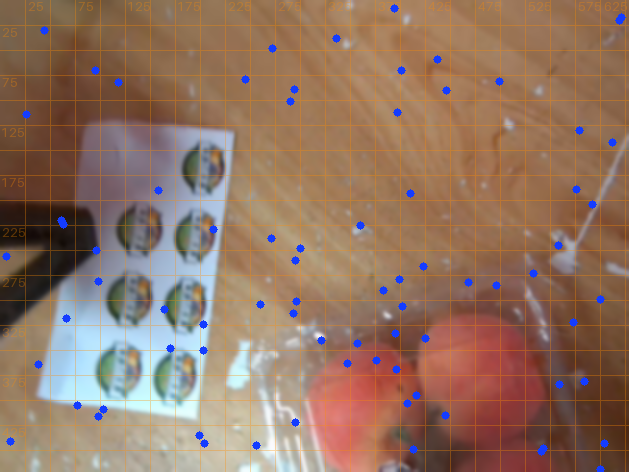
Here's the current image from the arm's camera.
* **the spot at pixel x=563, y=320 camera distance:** 169 mm
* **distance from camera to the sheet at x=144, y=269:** 211 mm
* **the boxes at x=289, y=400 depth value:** 184 mm
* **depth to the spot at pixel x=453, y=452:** 137 mm
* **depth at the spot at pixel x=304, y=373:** 185 mm
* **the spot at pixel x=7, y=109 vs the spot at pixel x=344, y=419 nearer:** the spot at pixel x=344, y=419
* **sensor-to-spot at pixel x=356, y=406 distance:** 139 mm
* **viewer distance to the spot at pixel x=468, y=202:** 188 mm
